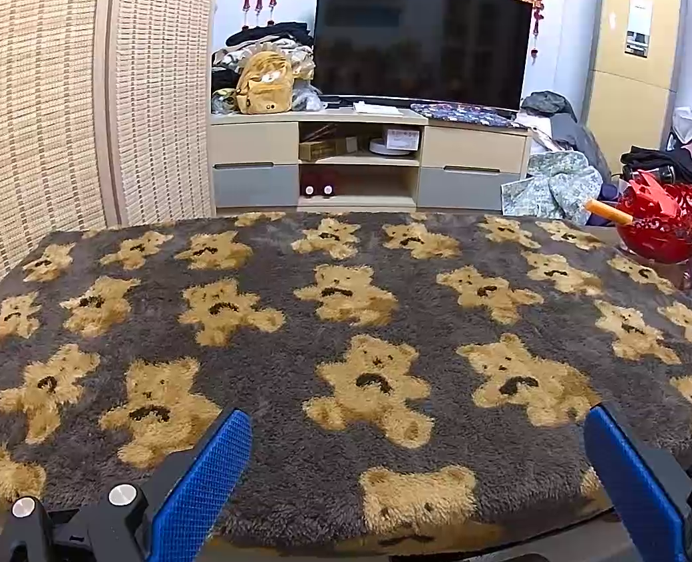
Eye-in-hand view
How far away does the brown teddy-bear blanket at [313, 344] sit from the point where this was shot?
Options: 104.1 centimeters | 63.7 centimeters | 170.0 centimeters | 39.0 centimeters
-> 39.0 centimeters
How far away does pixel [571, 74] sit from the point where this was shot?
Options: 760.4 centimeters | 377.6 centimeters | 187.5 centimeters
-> 187.5 centimeters
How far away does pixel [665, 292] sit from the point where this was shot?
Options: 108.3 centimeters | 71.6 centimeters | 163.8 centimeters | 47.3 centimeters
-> 47.3 centimeters
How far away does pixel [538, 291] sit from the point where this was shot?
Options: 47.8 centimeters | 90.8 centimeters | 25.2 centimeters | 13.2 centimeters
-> 47.8 centimeters
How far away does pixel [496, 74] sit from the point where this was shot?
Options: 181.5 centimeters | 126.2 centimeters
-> 181.5 centimeters
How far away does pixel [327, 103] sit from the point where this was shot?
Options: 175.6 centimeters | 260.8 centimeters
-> 175.6 centimeters
